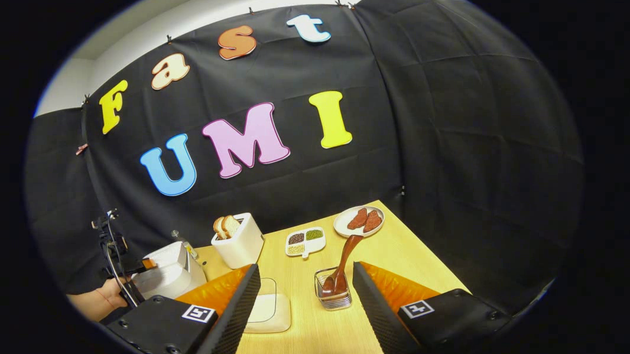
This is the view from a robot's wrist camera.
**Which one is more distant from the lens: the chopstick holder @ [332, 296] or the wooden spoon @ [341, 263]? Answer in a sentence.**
Checking the chopstick holder @ [332, 296] against the wooden spoon @ [341, 263], the farther from the camera turns out to be the wooden spoon.

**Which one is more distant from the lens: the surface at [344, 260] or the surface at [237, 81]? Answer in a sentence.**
Checking the surface at [344, 260] against the surface at [237, 81], the farther from the camera turns out to be the surface at [237, 81].

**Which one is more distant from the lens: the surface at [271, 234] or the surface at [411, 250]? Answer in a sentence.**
Checking the surface at [271, 234] against the surface at [411, 250], the farther from the camera turns out to be the surface at [271, 234].

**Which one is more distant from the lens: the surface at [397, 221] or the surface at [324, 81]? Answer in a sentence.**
Checking the surface at [397, 221] against the surface at [324, 81], the farther from the camera turns out to be the surface at [324, 81].

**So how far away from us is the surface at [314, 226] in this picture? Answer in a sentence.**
The z-distance from the camera to the surface at [314, 226] is 30.9 inches.

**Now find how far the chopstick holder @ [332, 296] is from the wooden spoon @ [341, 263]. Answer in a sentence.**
The actual distance between the wooden spoon @ [341, 263] and the chopstick holder @ [332, 296] is close to 3.6 inches.

